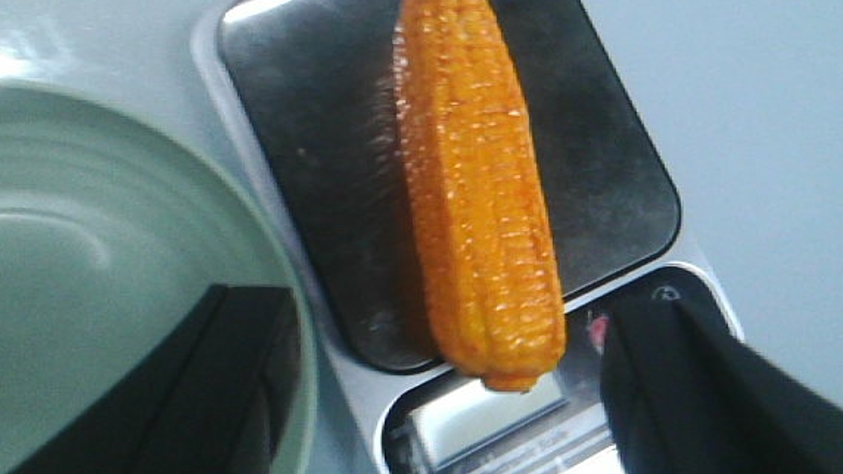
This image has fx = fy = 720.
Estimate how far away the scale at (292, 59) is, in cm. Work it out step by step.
True size ≈ 13.7 cm
Opposite edges: (306, 289), (648, 136)
Apparent size = √((648 − 306)² + (289 − 136)²) = 375 px
Distance = focal length × true size / apparent size = 720 × 13.7 / 375 = 26.3 cm
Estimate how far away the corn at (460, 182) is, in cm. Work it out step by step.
True size ≈ 4.0 cm
Opposite edges: (409, 191), (537, 169)
Apparent size = √((537 − 409)² + (191 − 169)²) = 130 px
Distance = focal length × true size / apparent size = 720 × 4.0 / 130 = 22.2 cm
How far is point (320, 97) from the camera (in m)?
0.246
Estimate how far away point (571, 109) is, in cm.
26.9
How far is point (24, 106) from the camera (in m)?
0.238
